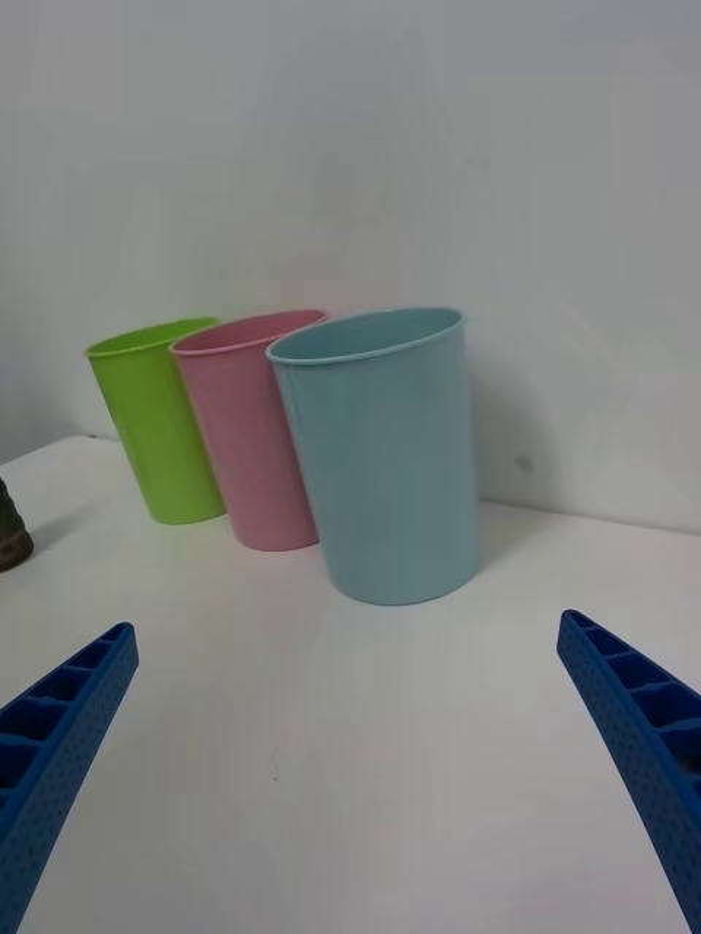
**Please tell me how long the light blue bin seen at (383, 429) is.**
It comes to about 10.4 inches.

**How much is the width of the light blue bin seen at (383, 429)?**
Probably around 5.5 inches.

